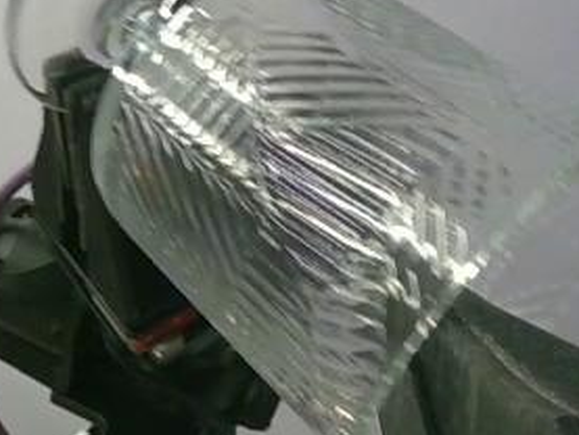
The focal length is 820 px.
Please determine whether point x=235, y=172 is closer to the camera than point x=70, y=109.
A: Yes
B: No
A
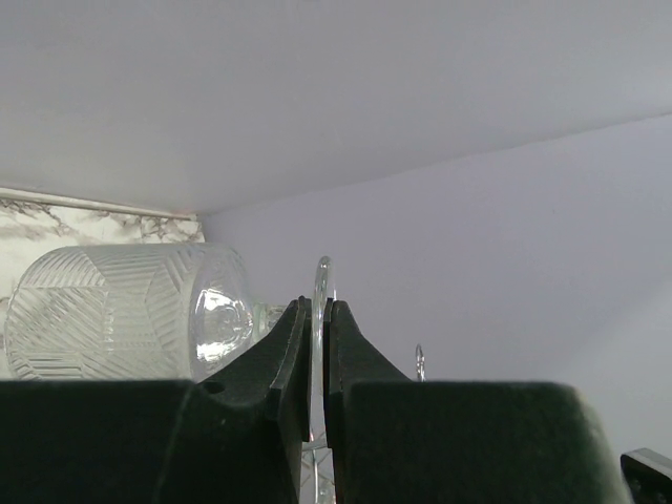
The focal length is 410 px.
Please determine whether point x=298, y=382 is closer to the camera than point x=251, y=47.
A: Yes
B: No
A
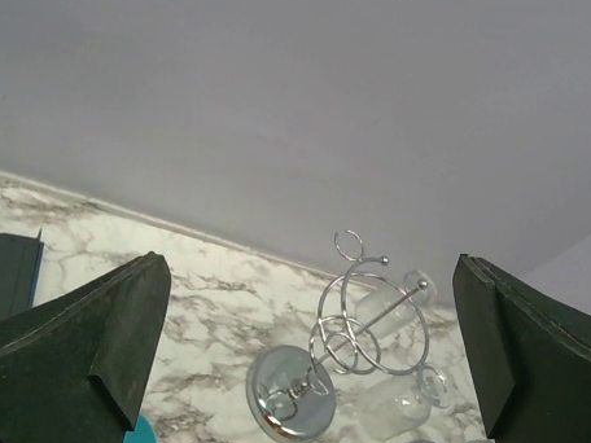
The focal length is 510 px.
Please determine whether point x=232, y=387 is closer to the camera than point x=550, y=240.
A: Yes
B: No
A
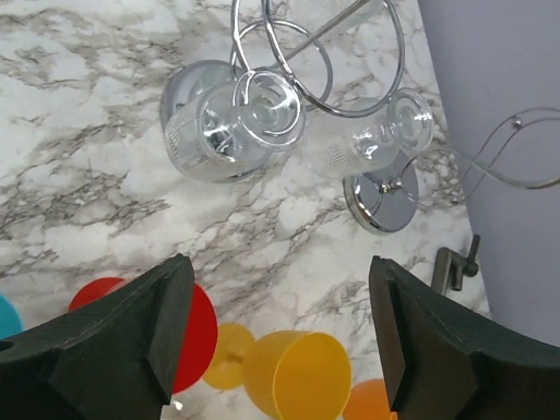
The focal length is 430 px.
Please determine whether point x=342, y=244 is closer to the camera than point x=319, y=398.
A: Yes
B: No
B
